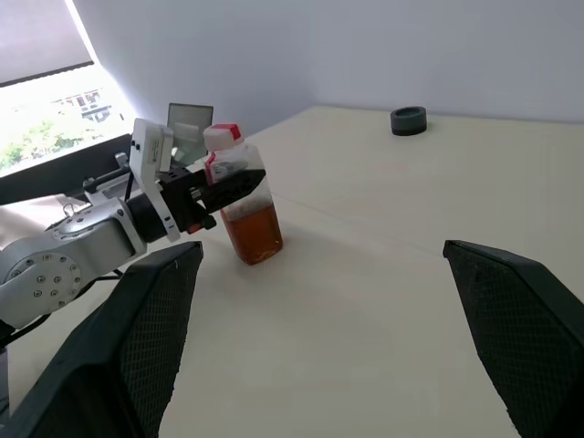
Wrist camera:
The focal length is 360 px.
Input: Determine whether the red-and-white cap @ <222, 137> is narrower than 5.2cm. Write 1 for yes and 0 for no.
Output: 1
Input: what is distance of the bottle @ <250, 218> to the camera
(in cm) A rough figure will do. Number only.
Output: 41
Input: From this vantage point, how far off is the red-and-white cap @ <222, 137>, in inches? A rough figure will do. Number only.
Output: 15
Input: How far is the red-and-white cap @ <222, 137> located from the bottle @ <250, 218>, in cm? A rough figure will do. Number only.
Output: 9
